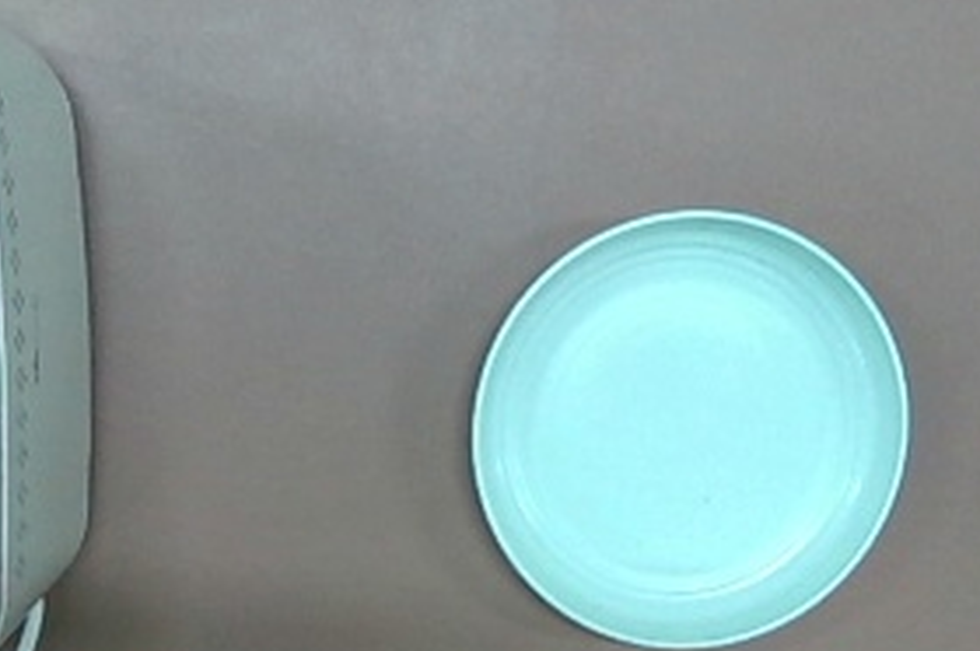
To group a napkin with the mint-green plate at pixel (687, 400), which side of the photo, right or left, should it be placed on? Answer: Right.
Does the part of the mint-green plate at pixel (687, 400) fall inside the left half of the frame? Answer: No.
